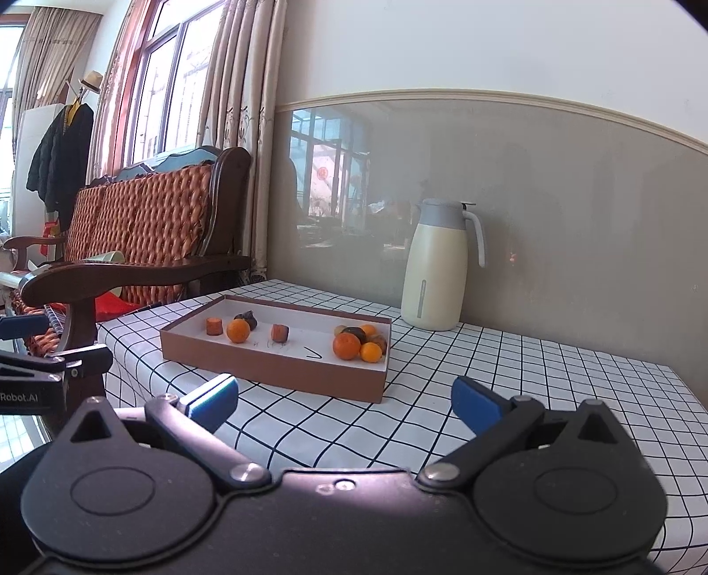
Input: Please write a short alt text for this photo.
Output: A robot gripper faces a table with a shallow box of assorted small items and a tall jug, with a wooden-framed sofa nearby.
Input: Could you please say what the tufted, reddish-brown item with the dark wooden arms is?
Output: It is a sofa with a carved wooden frame.
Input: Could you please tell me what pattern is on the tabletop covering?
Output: Black grid lines on white
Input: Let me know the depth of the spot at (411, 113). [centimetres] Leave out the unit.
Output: 73.9
